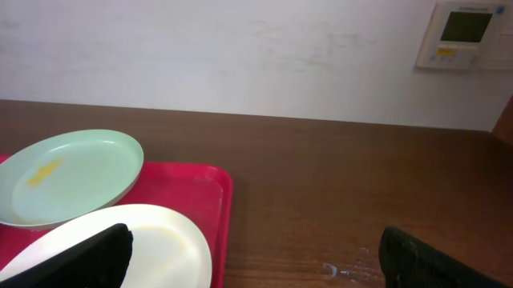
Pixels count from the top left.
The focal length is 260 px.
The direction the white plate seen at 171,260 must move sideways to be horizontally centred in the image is right.
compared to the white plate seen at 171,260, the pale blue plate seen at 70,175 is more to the left in this shot.
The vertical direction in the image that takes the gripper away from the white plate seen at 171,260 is up.
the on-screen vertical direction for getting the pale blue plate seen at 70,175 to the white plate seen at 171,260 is down
